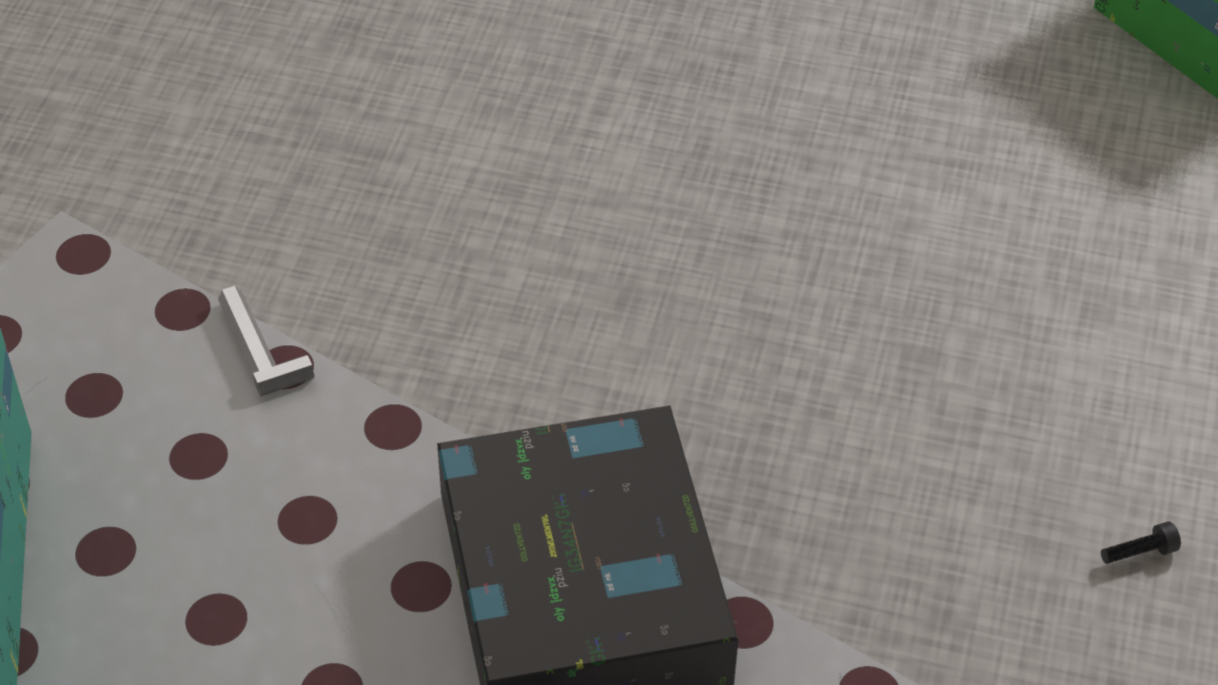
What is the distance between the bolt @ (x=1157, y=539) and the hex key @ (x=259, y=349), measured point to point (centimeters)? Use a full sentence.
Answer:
The distance of the bolt @ (x=1157, y=539) from the hex key @ (x=259, y=349) is about 28.9cm.
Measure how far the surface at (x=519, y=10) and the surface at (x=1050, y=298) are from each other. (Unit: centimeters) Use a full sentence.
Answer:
The vector from the surface at (x=519, y=10) to the surface at (x=1050, y=298) has a length of 22.8cm.
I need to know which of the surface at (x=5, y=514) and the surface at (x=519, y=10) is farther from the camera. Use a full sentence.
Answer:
Of the surface at (x=5, y=514) and the surface at (x=519, y=10), the more remote from the camera is the surface at (x=519, y=10).
